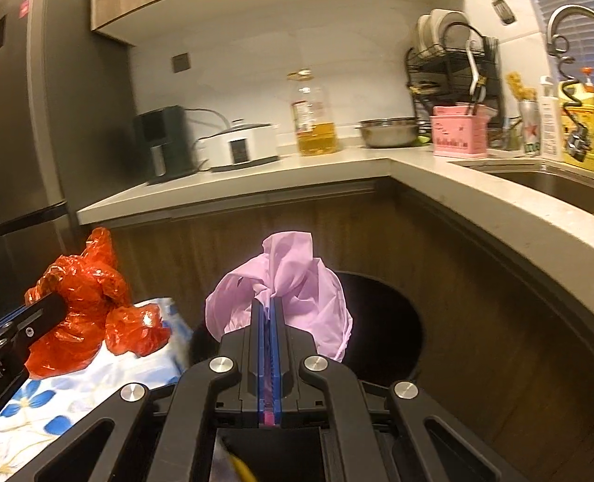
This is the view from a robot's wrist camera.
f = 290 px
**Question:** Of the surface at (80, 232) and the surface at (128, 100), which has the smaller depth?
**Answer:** the surface at (80, 232)

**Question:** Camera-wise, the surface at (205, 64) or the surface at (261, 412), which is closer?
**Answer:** the surface at (261, 412)

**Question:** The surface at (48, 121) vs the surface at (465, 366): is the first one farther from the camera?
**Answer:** yes

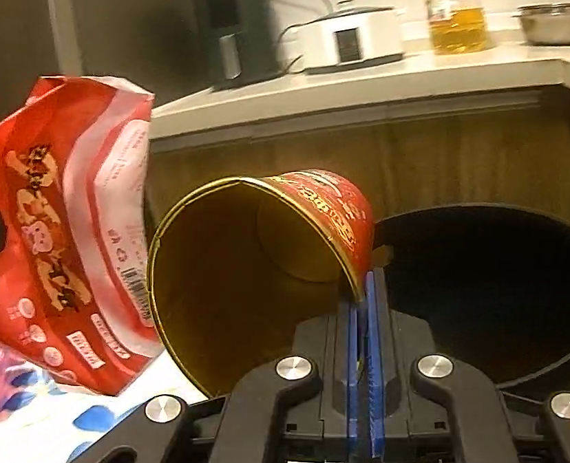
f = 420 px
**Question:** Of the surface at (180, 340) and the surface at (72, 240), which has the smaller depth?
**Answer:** the surface at (180, 340)

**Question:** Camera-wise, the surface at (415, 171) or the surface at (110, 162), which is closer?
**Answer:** the surface at (110, 162)

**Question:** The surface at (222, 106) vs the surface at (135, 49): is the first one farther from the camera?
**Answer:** no

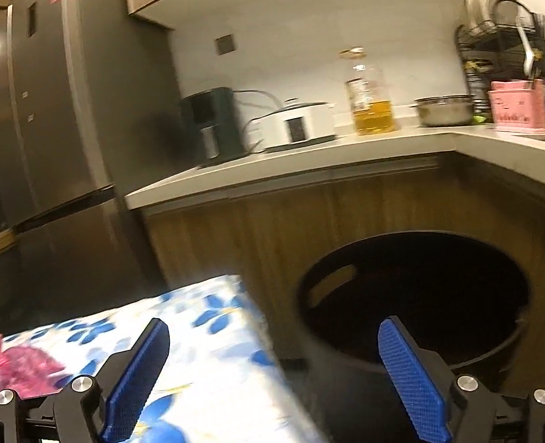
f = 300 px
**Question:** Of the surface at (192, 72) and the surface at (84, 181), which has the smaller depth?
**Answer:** the surface at (84, 181)

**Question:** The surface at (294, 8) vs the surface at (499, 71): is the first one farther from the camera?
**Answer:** yes

